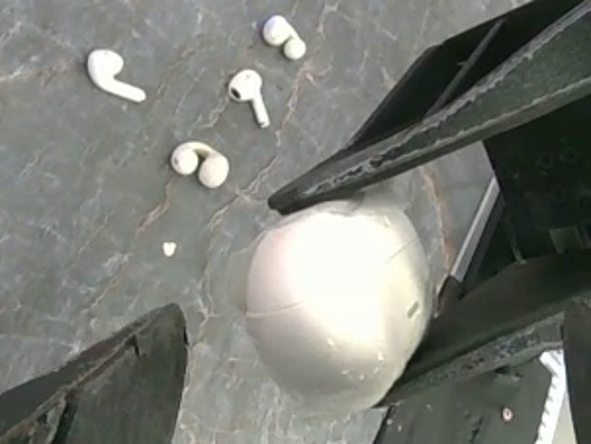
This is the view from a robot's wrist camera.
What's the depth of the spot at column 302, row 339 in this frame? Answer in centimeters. 13.5 cm
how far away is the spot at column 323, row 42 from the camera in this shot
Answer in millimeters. 489 mm
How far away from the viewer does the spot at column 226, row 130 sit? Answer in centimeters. 41.3 cm
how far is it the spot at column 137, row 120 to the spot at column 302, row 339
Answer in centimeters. 26.7 cm
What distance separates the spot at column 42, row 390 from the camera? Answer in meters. 0.103 m
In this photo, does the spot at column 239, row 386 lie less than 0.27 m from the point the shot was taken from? no
